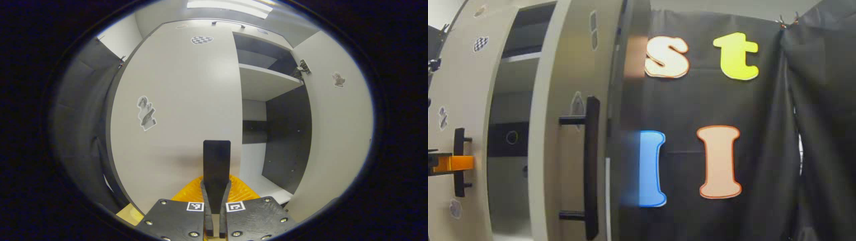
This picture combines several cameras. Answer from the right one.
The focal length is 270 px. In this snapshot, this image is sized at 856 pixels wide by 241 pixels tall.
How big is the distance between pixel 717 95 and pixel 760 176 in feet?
1.378

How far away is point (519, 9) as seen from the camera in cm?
55.6

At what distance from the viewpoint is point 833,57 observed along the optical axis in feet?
2.325

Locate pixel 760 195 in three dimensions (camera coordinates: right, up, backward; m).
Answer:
(0.480, -0.335, -0.955)

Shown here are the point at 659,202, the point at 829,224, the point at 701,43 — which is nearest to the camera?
the point at 829,224

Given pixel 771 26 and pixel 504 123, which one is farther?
pixel 771 26

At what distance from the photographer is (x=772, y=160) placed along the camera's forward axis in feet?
3.198

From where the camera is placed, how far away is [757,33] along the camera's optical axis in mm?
1143

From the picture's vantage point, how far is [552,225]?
207 mm

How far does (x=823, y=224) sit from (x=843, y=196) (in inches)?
6.28

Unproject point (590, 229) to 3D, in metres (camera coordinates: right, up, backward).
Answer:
(-0.050, -0.108, -0.219)

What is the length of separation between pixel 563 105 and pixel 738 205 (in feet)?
3.079

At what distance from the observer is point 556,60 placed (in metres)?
0.226

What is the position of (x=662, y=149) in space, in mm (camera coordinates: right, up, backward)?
(81, -130, -1040)

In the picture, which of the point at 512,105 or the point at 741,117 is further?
the point at 741,117

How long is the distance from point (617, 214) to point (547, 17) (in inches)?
23.02

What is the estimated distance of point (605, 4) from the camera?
0.384 meters

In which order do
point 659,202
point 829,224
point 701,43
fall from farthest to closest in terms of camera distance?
point 701,43 → point 659,202 → point 829,224

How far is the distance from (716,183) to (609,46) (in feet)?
2.538

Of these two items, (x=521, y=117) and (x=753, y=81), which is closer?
(x=521, y=117)

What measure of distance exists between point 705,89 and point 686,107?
12.0 cm

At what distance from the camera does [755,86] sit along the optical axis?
1074mm

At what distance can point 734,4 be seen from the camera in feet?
4.014
